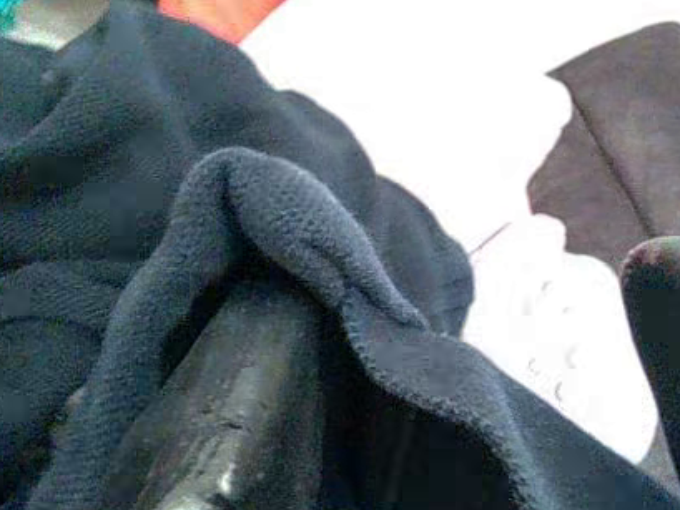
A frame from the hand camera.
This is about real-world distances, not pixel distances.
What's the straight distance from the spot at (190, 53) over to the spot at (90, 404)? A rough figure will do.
3 inches
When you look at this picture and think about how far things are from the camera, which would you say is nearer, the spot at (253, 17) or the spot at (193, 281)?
the spot at (193, 281)
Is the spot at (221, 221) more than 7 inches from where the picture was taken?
no
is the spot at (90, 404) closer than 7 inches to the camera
yes
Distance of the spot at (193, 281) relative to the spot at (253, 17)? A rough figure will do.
30 inches
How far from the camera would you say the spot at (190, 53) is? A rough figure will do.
5 inches
